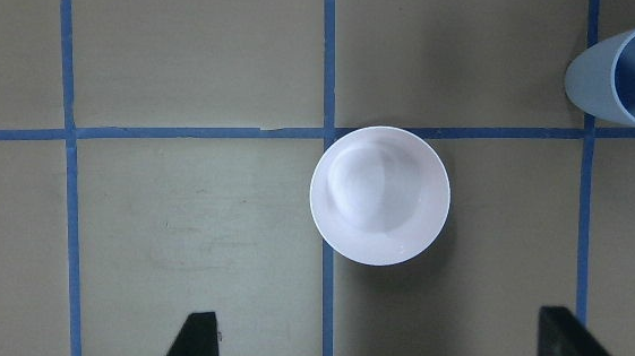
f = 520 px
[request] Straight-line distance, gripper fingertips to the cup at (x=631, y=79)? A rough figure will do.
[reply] That's about 41cm.
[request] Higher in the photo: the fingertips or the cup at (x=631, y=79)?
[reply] In the photo, the cup at (x=631, y=79) appears higher than the fingertips.
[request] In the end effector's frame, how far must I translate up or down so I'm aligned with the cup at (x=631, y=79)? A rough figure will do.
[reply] It's 7cm up.
